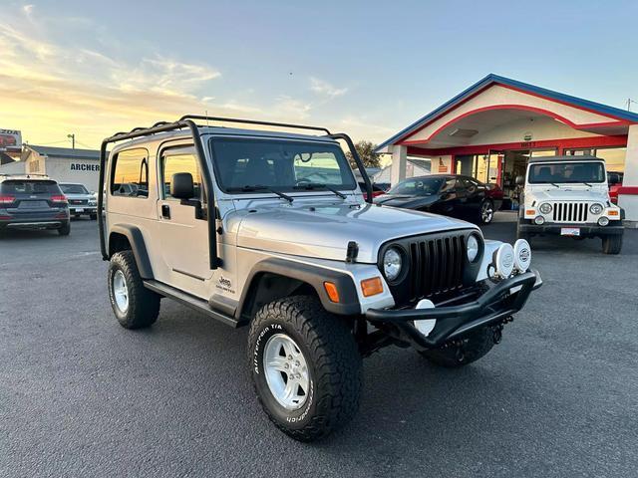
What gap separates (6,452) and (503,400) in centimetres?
320

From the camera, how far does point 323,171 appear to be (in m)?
4.28

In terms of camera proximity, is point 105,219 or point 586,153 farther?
point 586,153

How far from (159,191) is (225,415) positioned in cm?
214

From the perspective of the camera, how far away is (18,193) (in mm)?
12008

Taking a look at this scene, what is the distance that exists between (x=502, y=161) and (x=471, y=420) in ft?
61.4

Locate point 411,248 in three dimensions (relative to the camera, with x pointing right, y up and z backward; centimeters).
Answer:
(57, -6, -285)

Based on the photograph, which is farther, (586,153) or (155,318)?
(586,153)

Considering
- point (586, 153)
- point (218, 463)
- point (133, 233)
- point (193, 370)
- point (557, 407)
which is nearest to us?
point (218, 463)

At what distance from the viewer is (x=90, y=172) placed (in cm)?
3469

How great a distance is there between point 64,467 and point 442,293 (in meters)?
2.46

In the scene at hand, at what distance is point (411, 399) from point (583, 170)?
28.7 ft

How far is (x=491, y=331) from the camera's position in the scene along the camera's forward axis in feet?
11.8

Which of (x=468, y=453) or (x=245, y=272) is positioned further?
(x=245, y=272)

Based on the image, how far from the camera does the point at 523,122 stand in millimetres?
18625

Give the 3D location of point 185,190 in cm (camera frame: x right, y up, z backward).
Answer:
(-98, 35, -338)

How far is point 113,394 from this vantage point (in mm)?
3404

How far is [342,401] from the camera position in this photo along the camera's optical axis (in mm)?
2568

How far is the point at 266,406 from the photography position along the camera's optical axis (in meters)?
2.94

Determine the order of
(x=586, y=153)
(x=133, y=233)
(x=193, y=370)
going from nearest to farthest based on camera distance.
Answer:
(x=193, y=370)
(x=133, y=233)
(x=586, y=153)

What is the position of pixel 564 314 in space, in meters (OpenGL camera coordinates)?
(2.82, -0.86, -5.29)

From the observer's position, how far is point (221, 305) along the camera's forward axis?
3451 mm

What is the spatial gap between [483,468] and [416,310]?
947 mm
